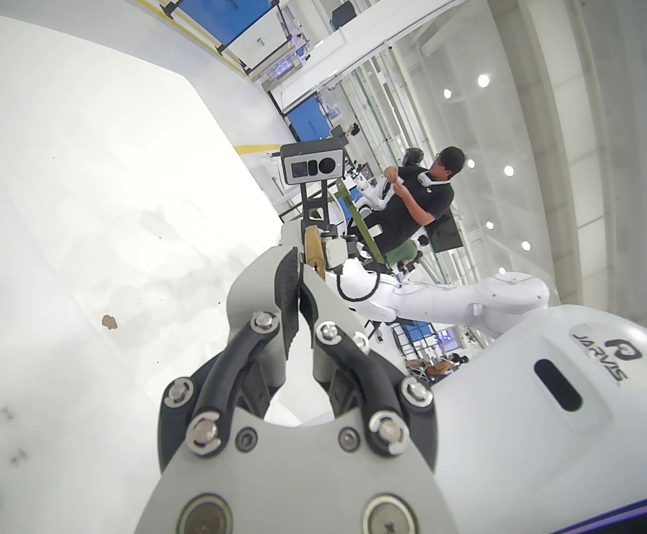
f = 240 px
What distance separates the spot at (80,364) from the spot at (415,128)? (in meters) ~6.4 meters
Would the spot at (415,128) be farther from the viewpoint than the spot at (124,37)? yes
What's the depth to the spot at (307,123)? (in meters) Looks like 5.1 meters.
Can you measure the spot at (306,42) to the spot at (307,123)? (in meters) Somewhere around 1.4 meters.
What's the depth of the spot at (306,42) in this frame? (in meters) Somewhere near 4.2 meters.
Tell me by how much the spot at (435,36) is farther from the camera than the spot at (304,148). (in meters) 3.7 meters farther.
